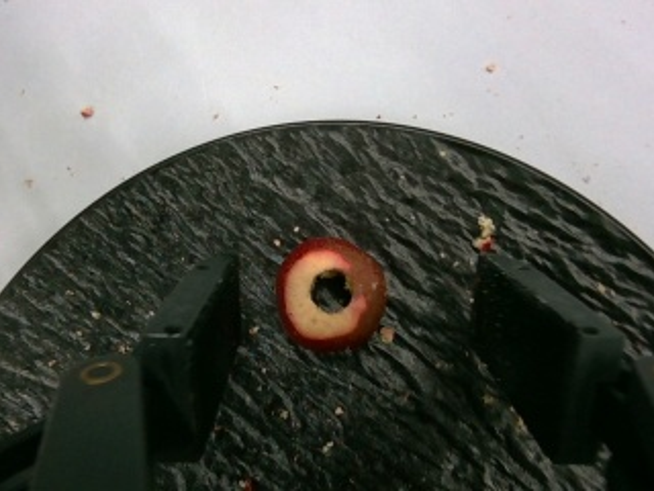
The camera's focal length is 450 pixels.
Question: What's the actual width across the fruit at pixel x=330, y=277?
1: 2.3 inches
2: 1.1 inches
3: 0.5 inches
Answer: 2

